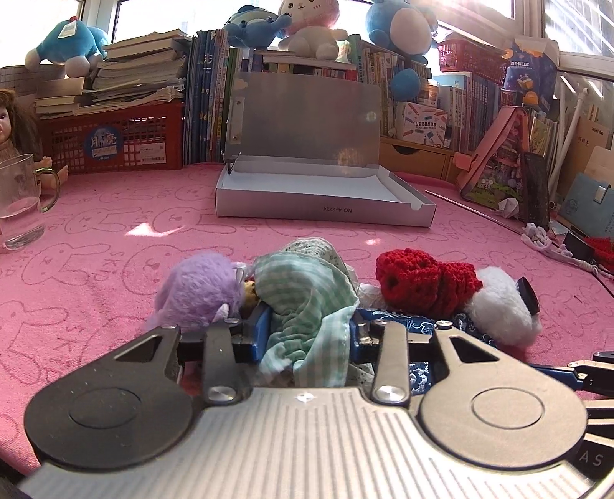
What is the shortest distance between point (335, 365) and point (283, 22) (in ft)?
2.15

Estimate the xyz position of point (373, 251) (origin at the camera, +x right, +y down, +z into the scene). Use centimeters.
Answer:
(7.2, 1.1, 30.7)

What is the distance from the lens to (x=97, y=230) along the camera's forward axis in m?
0.28

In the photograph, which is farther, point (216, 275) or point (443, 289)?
point (443, 289)

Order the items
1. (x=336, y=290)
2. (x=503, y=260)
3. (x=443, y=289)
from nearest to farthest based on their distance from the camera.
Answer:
(x=336, y=290) < (x=443, y=289) < (x=503, y=260)

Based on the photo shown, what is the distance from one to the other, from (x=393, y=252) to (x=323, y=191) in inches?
11.73

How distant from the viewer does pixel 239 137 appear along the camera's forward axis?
1.749 ft

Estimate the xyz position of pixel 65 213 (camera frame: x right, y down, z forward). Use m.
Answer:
(-0.353, -0.041, 0.307)

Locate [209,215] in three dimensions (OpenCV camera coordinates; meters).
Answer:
(-0.121, -0.031, 0.343)

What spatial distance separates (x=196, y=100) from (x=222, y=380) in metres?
0.58

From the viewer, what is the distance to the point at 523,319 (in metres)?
0.15

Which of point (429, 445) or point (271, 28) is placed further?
point (271, 28)

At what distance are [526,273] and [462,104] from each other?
0.50 metres

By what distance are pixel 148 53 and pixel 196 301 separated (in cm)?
55.0

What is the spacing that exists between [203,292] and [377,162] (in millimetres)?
519

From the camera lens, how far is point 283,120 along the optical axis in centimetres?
54.5

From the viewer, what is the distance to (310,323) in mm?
126

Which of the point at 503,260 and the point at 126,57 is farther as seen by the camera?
the point at 126,57

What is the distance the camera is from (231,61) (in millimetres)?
500

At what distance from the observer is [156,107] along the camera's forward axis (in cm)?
46.6

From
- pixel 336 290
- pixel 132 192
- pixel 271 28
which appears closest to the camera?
pixel 336 290

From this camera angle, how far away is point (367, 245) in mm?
318

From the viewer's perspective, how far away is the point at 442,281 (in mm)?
186
